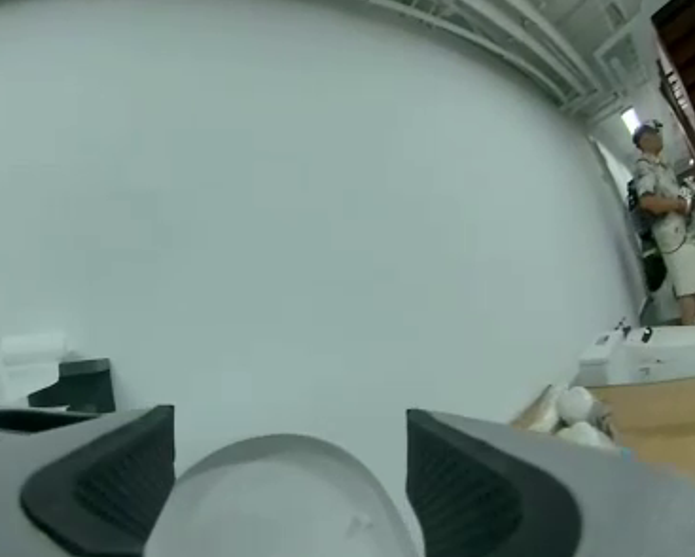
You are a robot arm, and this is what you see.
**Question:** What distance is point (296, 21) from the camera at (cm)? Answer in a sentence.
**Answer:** Point (296, 21) is at a depth of 89.5 centimeters.

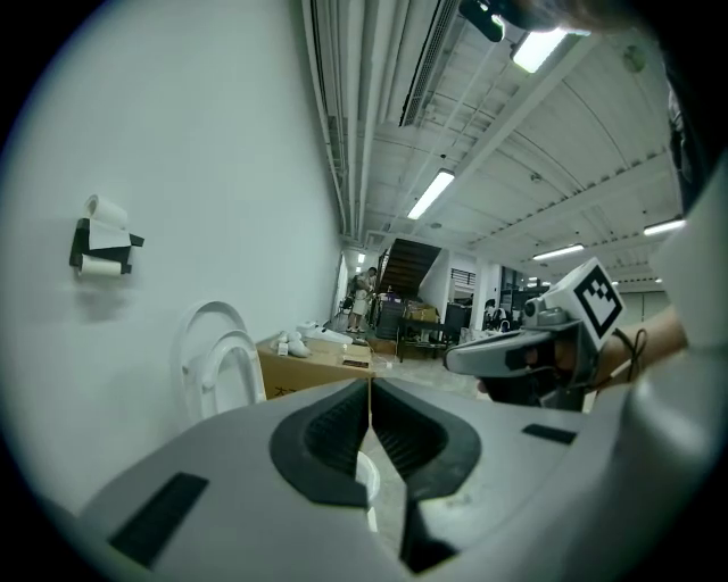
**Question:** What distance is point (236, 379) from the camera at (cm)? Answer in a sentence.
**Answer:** Point (236, 379) is at a depth of 51.2 centimeters.

